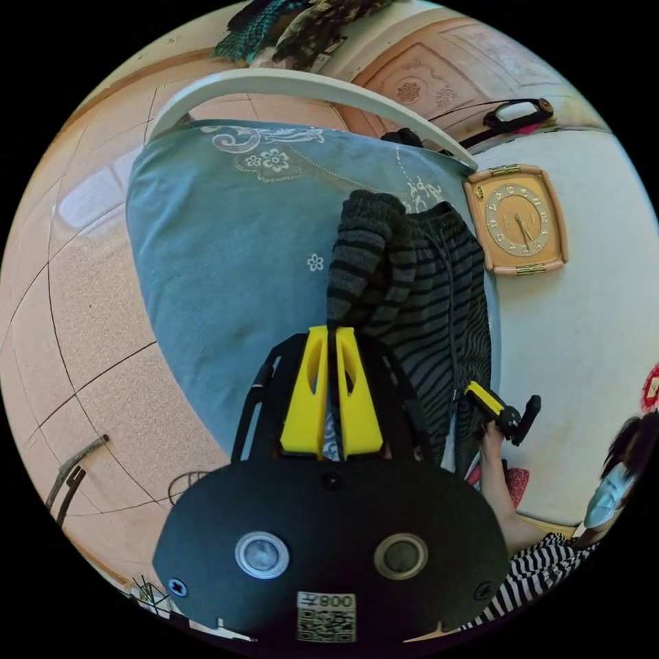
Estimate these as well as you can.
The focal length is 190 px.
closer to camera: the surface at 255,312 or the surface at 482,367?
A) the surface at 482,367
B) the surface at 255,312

B

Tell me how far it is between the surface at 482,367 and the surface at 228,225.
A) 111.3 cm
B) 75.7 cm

B

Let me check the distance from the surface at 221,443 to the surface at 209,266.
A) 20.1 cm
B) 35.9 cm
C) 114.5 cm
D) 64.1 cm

A

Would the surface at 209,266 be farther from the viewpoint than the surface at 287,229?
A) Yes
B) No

B

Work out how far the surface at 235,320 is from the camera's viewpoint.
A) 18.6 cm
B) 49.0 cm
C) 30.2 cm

A

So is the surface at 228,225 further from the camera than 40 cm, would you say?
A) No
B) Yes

A

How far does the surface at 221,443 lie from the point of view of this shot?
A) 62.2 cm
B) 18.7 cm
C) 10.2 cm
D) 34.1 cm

B

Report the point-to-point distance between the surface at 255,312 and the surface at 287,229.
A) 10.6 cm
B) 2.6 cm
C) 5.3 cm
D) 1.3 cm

A

